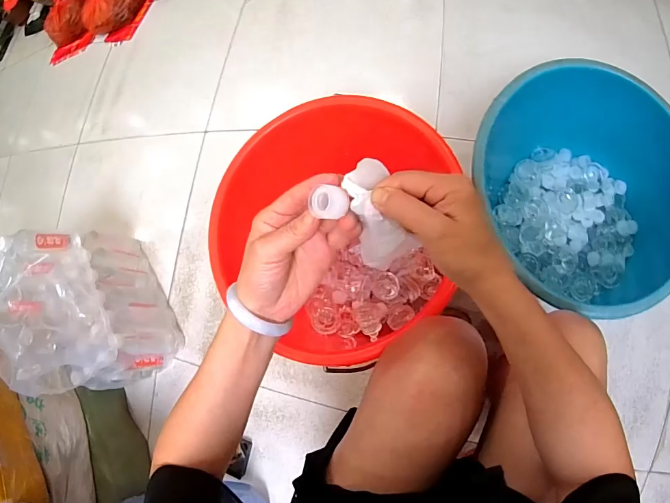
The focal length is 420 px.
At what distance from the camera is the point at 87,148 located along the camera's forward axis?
1167mm

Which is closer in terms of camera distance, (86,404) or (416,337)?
(416,337)

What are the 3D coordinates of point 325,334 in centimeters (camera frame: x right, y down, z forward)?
(-1.4, 13.2, 66.4)

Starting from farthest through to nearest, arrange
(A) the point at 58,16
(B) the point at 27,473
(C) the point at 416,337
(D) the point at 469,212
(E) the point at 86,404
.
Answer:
(A) the point at 58,16 → (E) the point at 86,404 → (B) the point at 27,473 → (C) the point at 416,337 → (D) the point at 469,212

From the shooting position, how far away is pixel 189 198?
3.327 feet

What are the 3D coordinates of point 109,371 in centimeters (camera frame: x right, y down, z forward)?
(-48.5, 25.2, 78.8)

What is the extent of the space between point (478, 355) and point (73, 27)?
176.5 cm

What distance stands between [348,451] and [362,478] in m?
0.034

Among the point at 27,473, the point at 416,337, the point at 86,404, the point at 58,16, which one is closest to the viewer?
the point at 416,337

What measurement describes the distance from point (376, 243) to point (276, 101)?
78.0cm

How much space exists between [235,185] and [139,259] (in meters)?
0.556

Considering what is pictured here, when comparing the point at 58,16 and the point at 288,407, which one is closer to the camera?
the point at 288,407

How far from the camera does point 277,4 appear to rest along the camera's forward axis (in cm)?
102.4

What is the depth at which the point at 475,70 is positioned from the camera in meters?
0.847

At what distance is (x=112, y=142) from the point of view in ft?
3.745

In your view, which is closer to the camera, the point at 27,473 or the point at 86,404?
the point at 27,473

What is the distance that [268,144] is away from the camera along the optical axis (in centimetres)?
57.3

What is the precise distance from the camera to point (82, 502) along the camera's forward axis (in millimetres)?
694

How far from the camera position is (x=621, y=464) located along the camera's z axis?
0.825ft

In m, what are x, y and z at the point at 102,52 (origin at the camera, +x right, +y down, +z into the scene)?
(-0.813, -0.755, 1.238)

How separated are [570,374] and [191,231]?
90.1 cm

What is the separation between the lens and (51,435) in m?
0.694

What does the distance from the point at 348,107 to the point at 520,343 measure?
1.292ft
